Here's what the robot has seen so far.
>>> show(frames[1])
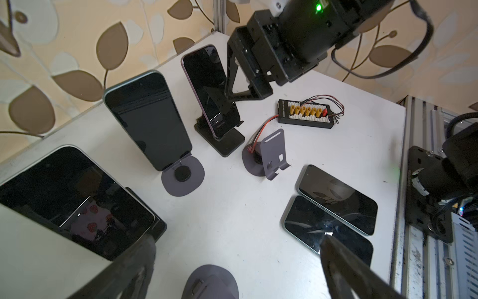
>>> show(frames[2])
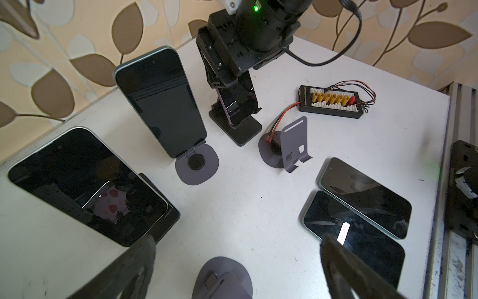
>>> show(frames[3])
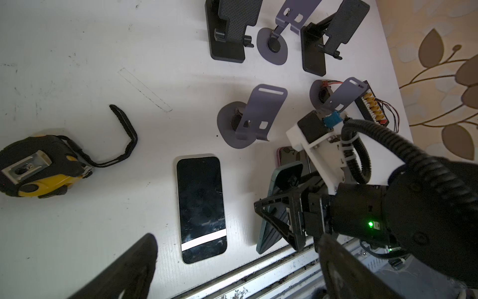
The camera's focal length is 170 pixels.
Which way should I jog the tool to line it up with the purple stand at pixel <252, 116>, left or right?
Right, no doubt.
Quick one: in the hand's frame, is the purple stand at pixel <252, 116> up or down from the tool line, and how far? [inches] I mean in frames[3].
Target offset 0.7 inches up.
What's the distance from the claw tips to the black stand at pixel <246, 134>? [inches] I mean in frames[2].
About 11.0 inches.
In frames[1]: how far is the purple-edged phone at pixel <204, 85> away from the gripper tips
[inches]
It's 10.2 inches.
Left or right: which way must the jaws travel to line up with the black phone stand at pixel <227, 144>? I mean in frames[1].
Looks like left.
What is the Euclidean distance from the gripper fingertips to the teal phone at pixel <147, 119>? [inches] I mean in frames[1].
It's 7.8 inches.
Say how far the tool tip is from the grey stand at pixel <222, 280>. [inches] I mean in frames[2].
3.4 inches in a straight line.
